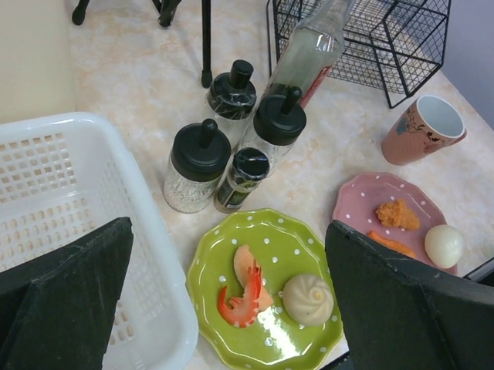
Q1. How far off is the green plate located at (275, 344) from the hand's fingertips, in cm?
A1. 27.9

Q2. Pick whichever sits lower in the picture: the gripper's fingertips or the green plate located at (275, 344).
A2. the green plate located at (275, 344)

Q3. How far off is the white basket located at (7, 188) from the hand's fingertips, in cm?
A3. 30.6

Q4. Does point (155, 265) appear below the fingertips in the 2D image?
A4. yes

